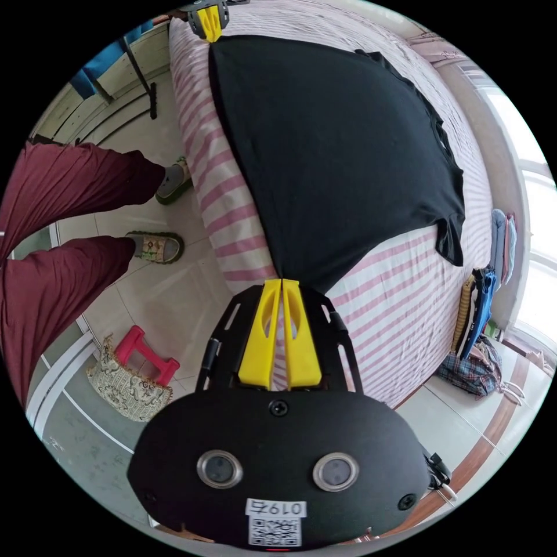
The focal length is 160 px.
Question: Do you think the spot at pixel (180, 192) or the spot at pixel (321, 155) is closer to the camera?
[1] the spot at pixel (321, 155)
[2] the spot at pixel (180, 192)
Answer: [1]

Question: Could you tell me how far apart the spot at pixel (294, 214) and the spot at pixel (364, 308) really are?
[1] 13.8 inches
[2] 7.3 inches
Answer: [2]

Question: How far off is the spot at pixel (321, 155) from the spot at pixel (247, 190)?
[1] 2.0 inches
[2] 9.1 inches
[3] 19.6 inches
[4] 4.3 inches
Answer: [4]

Question: Which sits further from the lens, the spot at pixel (294, 214) or the spot at pixel (413, 242)?
[1] the spot at pixel (413, 242)
[2] the spot at pixel (294, 214)
Answer: [1]

Question: Give the range difference of the spot at pixel (364, 308) relative to the spot at pixel (312, 195).
[1] 5.5 inches
[2] 2.6 inches
[3] 24.0 inches
[4] 11.5 inches
Answer: [2]

